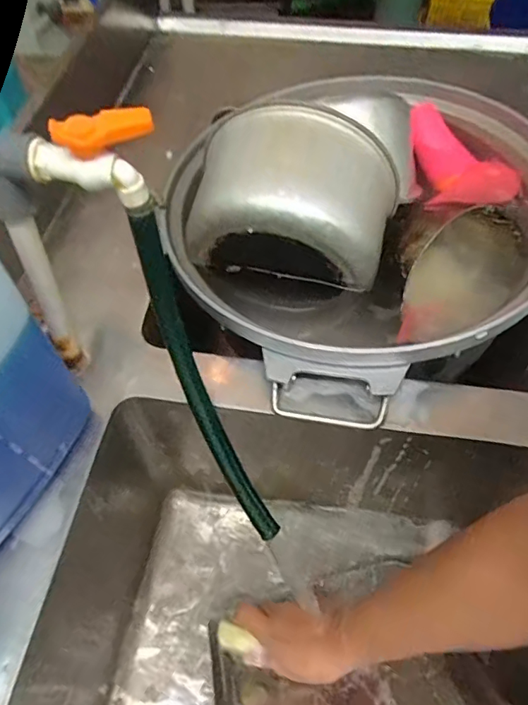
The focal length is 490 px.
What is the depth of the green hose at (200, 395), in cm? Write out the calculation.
Endpoints: (133, 214), (262, 540)
Actual span: about 31.7 cm
Span in the image = sqrt((262 - 133)^2 + (540 - 214)^2) = 351 px
Depth = focal length * actual span / span in the image = 490 * 31.7 / 351 = 44.3 cm
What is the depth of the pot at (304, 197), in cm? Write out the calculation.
Endpoints: (201, 167), (399, 201)
Actual span: about 21.8 cm
Span in the image = sqrt((399 - 201)^2 + (201 - 167)^2) = 201 px
Depth = focal length * actual span / span in the image = 490 * 21.8 / 201 = 53.1 cm
